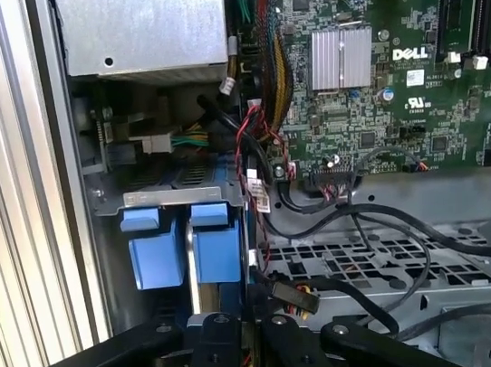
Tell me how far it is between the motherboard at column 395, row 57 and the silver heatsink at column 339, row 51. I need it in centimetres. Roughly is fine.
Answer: 5 cm
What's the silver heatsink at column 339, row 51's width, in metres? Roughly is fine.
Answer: 0.05 m
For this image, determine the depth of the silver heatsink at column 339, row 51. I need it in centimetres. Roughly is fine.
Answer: 27 cm
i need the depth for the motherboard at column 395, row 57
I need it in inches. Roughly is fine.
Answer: 11 in
